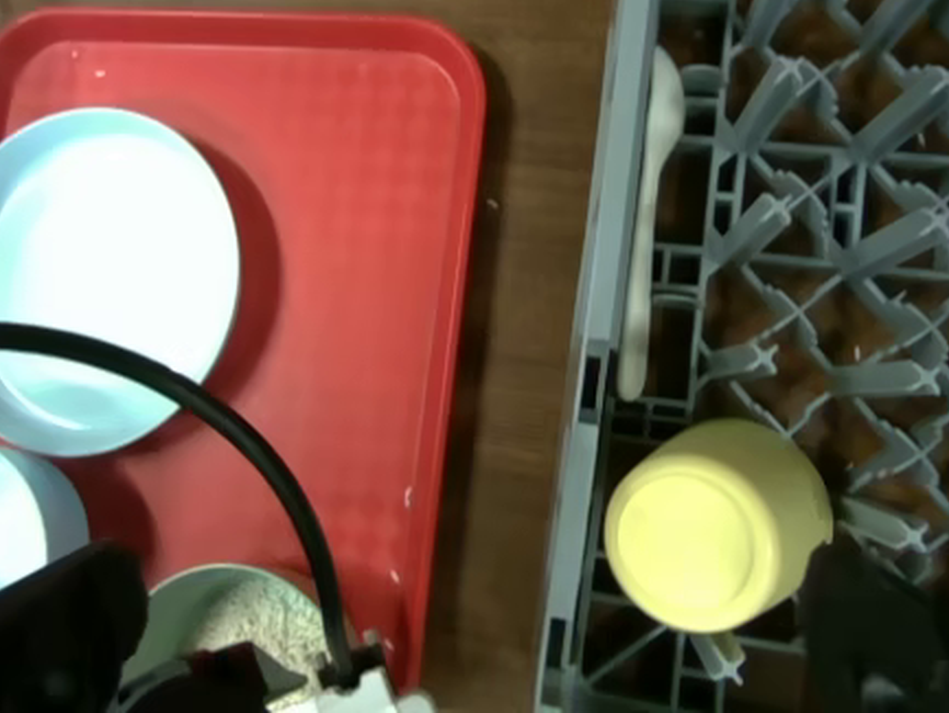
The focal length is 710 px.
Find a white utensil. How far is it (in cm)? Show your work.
Location: (636, 374)
Edges: (632, 401), (672, 61)
Apparent size = sqrt((672 - 632)^2 + (401 - 61)^2) = 342 px
Real size ≈ 15.0 cm
Depth = focal length * real size / apparent size = 710 * 15.0 / 342 = 31.1 cm
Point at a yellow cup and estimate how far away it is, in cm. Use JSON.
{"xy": [719, 518], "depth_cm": 22.7}
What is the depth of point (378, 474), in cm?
35.2
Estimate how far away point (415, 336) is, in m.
0.357
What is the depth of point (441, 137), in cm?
36.5
